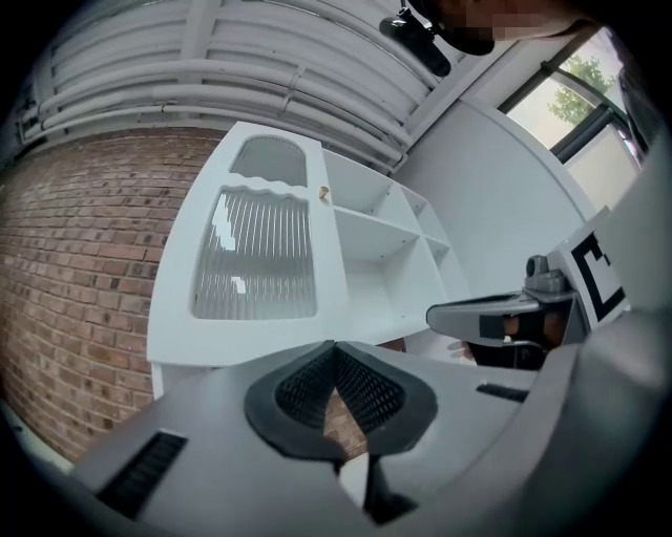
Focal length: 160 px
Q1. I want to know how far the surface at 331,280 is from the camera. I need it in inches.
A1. 10.9

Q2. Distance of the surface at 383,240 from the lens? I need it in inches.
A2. 22.9

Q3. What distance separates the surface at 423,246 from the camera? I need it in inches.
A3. 22.3

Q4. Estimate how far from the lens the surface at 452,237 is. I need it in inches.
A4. 39.3

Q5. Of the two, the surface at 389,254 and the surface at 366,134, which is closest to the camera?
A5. surface at 389,254

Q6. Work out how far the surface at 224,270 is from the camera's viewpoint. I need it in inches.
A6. 8.2

